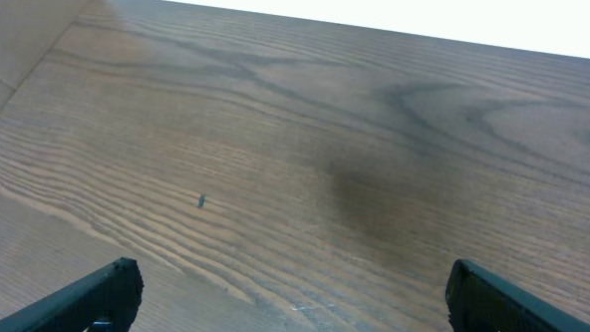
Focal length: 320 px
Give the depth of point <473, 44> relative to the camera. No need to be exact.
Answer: That's 38cm.
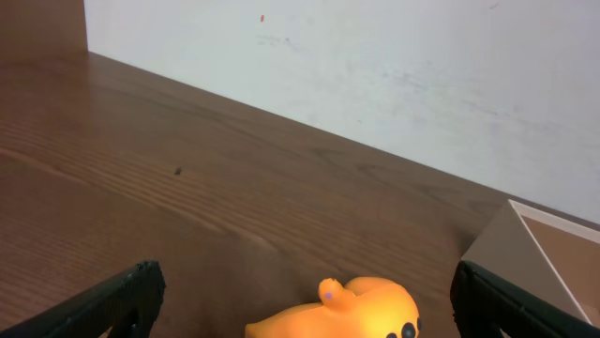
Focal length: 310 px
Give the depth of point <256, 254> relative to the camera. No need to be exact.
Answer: That's 31cm.
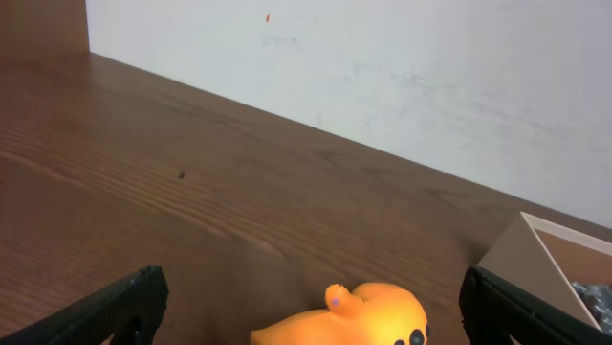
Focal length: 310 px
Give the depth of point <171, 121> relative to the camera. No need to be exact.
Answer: That's 49cm.
